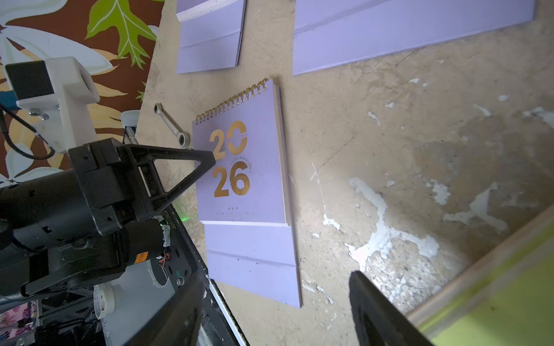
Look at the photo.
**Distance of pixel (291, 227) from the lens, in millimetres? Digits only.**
194

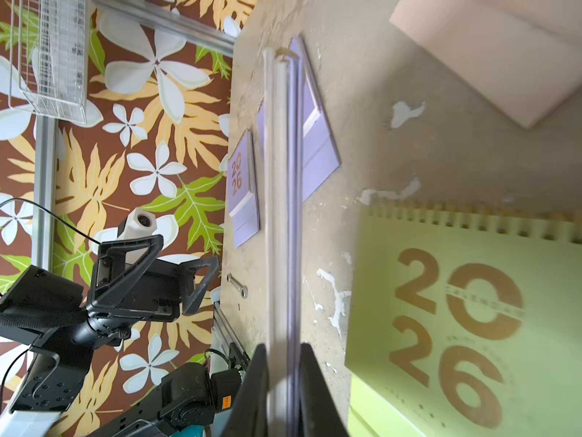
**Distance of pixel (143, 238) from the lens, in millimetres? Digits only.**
256

